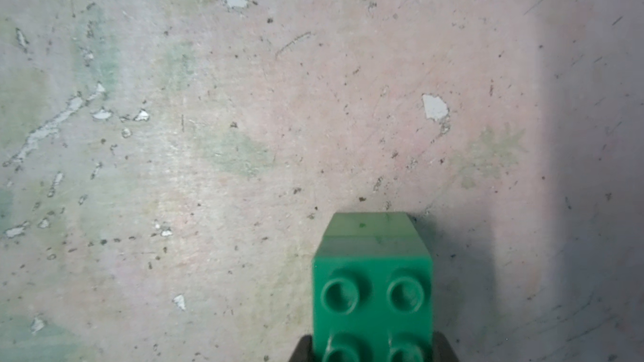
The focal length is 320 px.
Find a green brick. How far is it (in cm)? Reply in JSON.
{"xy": [371, 263], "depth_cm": 8.2}
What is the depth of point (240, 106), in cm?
13.5
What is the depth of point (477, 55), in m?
0.137
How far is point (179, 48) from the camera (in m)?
0.132
